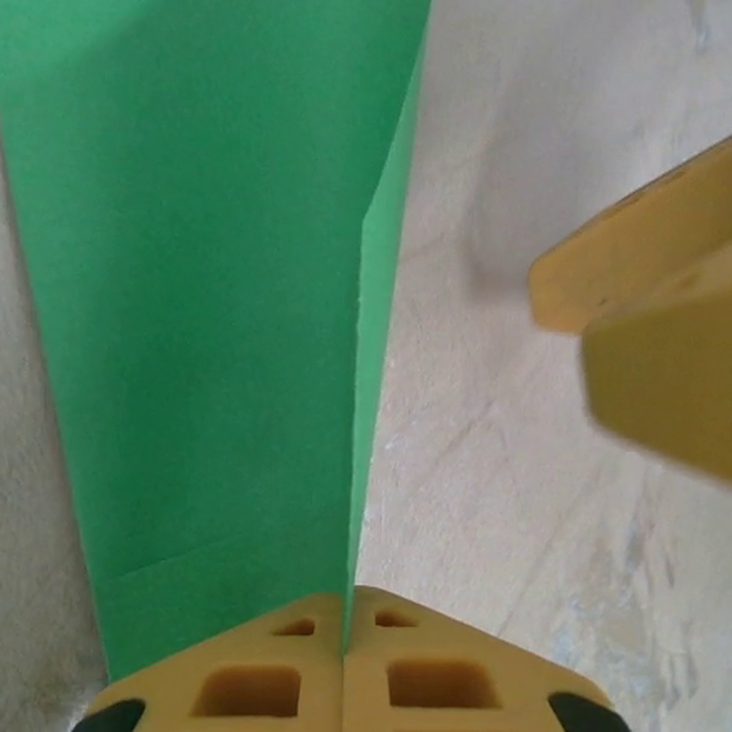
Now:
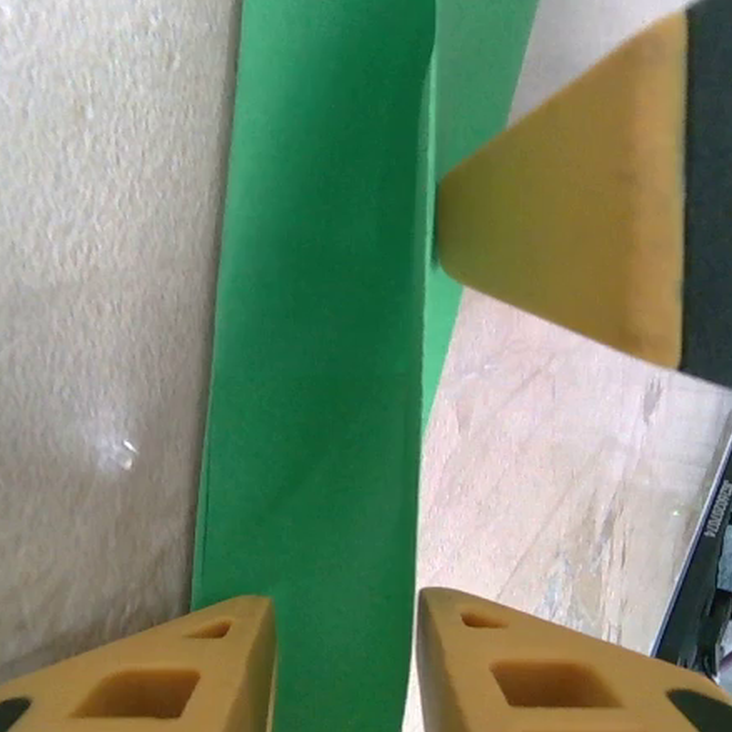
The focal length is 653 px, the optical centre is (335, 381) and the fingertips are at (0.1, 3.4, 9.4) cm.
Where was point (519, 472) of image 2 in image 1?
[472, 538]
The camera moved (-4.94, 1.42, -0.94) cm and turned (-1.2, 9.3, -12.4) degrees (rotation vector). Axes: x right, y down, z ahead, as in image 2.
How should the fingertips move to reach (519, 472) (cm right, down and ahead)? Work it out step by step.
Same point in image 1: (472, 538)
Lens distortion: small
With the camera's turn undone = (472, 538) rotated by (1.2, -9.3, 12.4) degrees = (330, 535)
Shift in x = 330 − 519 = -189 px
Pixels from centre = 330 − 335 = -5 px
Depth = (focal length × move right − pixels from centre × move ahead) / shift = (653 × (-4.94) − (-5) × (-0.94)) / (-189) = (-3225.82 − 4.7) / (-189) = -3230.52 / (-189) = 17.1 cm
Right of the camera = (x − centre x) × depth / focal length = (519 − 335) × 17.1 / 653 = 4.8 cm
Down from the camera = (y − centre y) × depth / focal length = (472 − 381) × 17.1 / 653 = 2.4 cm
Offset = (right, down, depth) − fingertips = (4.8, 2.4, 17.1) − (0.1, 3.4, 9.4) = (4.7, -1.0, 7.7) cm
If I closed now, would that point be between the fingertips? no
